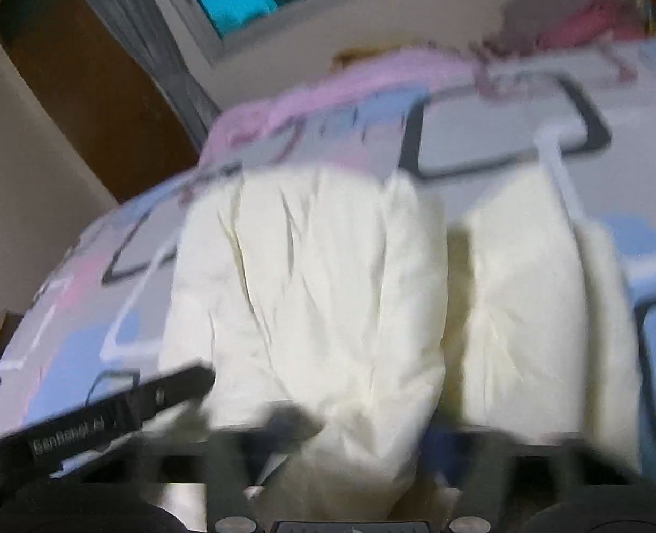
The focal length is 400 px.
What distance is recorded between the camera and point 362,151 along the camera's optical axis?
0.546 meters

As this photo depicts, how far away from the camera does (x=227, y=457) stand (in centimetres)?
7.9

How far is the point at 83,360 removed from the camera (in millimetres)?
512

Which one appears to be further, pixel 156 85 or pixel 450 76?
pixel 156 85

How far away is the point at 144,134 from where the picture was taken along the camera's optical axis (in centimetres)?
216.0

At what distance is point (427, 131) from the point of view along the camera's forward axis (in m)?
0.509

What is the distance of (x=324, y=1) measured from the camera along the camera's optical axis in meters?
1.629

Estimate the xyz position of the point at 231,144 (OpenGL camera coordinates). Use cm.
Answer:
(-22.9, 29.2, -90.3)

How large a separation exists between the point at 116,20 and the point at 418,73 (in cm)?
170.1

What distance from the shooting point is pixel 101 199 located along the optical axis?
2522mm

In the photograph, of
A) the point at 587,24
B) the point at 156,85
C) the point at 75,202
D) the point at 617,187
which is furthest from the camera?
the point at 75,202

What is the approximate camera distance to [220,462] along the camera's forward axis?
0.252 feet

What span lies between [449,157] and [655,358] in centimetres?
32.3

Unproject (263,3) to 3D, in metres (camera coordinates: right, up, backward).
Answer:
(-0.346, 1.349, -1.698)

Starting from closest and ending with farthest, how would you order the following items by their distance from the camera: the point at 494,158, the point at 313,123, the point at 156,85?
the point at 494,158
the point at 313,123
the point at 156,85

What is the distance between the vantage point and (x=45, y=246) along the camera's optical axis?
206.5 cm

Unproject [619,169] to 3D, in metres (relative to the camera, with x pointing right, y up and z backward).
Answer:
(0.282, 0.106, -0.310)

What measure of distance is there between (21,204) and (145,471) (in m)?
2.687

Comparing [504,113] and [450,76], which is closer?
[504,113]

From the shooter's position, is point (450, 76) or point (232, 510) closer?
point (232, 510)

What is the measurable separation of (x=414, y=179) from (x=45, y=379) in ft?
2.149

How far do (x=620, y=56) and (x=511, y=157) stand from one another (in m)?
0.372

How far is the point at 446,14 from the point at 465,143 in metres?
1.573
